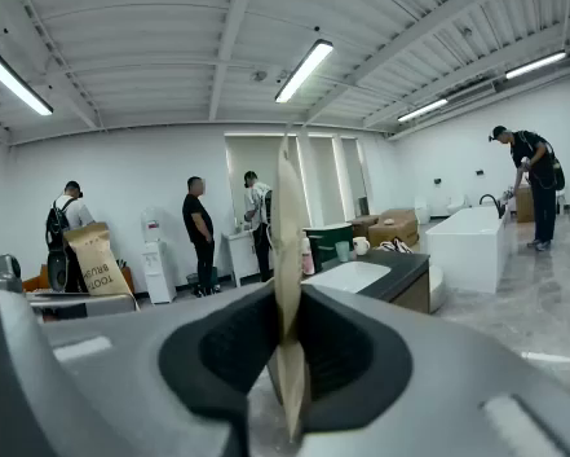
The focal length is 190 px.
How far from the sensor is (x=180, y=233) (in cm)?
300.5

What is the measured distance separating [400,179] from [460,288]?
4.691m

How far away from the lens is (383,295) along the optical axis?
26.77 inches

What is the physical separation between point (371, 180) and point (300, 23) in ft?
13.600

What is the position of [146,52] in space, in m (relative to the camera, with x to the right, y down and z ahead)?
(-1.510, -1.754, 1.289)

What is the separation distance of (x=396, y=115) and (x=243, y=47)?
4.261m

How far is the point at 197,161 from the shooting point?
10.015ft

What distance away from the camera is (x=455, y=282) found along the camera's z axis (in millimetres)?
1632

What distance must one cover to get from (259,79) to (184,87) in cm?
119.6

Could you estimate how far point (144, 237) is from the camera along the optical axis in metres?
2.559

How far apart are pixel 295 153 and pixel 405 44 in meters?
2.827

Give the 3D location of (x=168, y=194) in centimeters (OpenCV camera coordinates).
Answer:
(-188.9, -48.5, 288.7)

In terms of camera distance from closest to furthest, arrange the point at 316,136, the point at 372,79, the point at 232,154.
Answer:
the point at 372,79
the point at 232,154
the point at 316,136

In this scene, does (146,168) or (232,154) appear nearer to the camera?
(146,168)

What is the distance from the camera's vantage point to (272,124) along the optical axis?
3.607 meters

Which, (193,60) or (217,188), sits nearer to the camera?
(193,60)

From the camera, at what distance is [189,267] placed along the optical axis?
3.069 m

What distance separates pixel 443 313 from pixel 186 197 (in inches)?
122.36

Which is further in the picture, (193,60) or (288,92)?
(288,92)

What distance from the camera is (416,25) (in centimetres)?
117.6

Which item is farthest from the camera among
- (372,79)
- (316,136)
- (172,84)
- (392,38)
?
(316,136)

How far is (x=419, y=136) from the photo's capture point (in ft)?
13.927

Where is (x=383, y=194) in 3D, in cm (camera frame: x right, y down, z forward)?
(271.3, -85.8, 497.7)
